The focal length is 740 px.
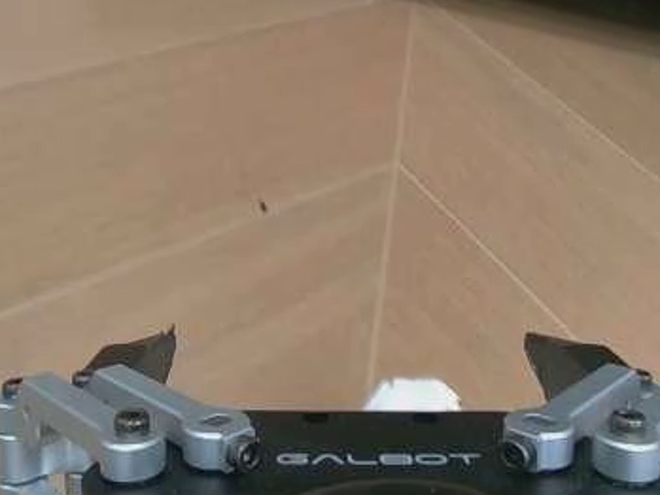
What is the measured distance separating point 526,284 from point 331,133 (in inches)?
5.34

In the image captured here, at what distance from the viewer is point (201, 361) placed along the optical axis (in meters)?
0.307

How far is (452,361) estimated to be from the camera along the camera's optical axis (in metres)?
0.331

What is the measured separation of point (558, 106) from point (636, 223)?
0.338 ft

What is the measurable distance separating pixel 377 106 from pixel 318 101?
0.036 m

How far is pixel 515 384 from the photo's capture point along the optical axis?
0.329m

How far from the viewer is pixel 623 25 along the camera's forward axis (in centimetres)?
56.6

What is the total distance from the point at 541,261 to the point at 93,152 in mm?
234

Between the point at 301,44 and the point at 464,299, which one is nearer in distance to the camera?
the point at 464,299

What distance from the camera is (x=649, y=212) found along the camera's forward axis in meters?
0.424

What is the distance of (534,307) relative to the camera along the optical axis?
360mm

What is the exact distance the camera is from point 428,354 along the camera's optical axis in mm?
332

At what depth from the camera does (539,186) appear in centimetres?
42.1

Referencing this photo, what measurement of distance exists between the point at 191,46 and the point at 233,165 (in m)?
0.107

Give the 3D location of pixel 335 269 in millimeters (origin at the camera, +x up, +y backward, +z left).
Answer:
(-10, -352, -2)

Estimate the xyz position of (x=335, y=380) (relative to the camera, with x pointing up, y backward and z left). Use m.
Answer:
(-0.055, -0.314, -0.002)

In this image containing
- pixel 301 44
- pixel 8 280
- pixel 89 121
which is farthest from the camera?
pixel 301 44

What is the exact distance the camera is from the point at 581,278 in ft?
1.239

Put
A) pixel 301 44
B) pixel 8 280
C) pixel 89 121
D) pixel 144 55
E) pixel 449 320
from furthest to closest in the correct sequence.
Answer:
pixel 301 44 > pixel 144 55 > pixel 89 121 > pixel 449 320 > pixel 8 280

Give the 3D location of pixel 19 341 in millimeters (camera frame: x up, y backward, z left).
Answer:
(-37, -295, 123)

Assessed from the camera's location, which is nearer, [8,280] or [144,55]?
[8,280]

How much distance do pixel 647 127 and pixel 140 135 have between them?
1.060ft

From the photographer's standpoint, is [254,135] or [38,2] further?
[38,2]
